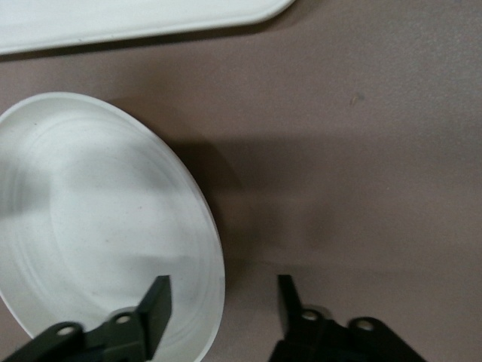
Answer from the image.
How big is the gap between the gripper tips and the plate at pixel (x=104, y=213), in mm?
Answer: 102
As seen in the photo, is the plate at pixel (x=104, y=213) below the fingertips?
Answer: no
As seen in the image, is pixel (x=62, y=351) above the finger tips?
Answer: no
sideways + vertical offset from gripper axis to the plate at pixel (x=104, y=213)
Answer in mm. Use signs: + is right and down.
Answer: -86, -33
